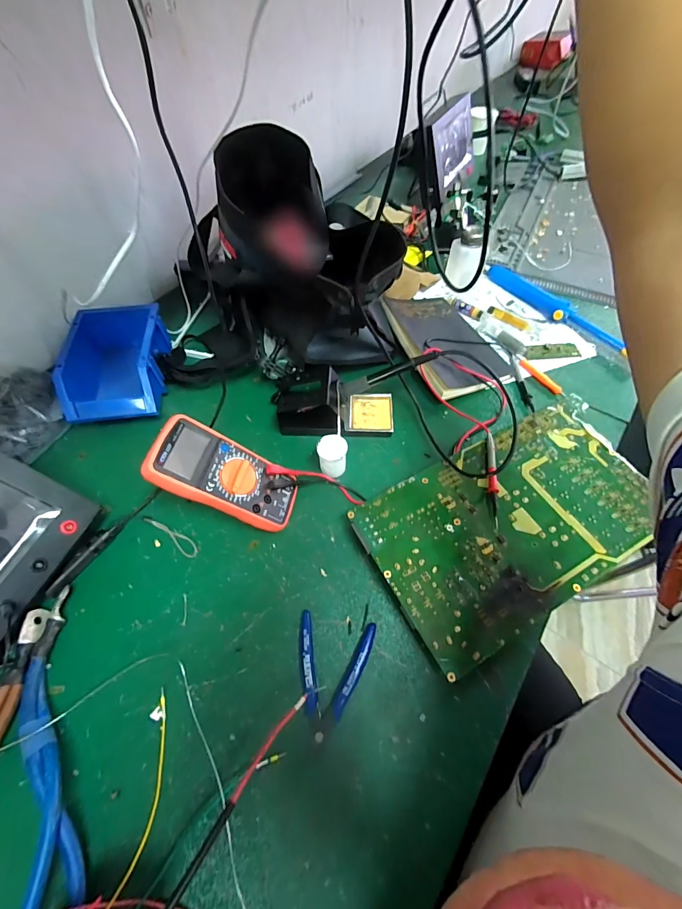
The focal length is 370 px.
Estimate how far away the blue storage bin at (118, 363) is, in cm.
54.6
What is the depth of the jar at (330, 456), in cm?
47.3
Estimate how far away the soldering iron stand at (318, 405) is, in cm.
50.9
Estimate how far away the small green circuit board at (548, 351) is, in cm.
59.3
